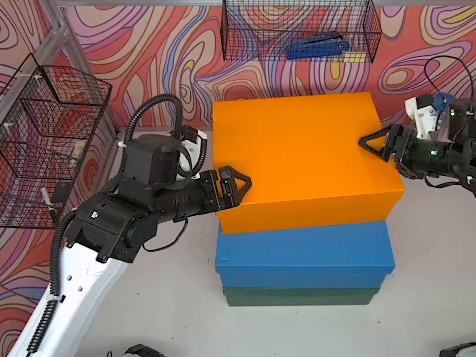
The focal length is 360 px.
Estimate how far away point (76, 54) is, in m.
1.016
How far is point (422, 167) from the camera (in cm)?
63.3
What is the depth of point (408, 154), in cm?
62.3
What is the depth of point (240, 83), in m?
1.126
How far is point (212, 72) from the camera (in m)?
1.099
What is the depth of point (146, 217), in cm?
45.0
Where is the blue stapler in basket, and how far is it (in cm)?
(337, 45), 87.9 cm
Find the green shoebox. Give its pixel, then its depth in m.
(236, 296), 0.803 m
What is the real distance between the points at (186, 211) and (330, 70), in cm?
74.1
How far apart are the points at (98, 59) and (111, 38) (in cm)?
8.5
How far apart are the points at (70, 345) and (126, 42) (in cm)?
84.6
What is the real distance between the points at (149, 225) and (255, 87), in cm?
76.9
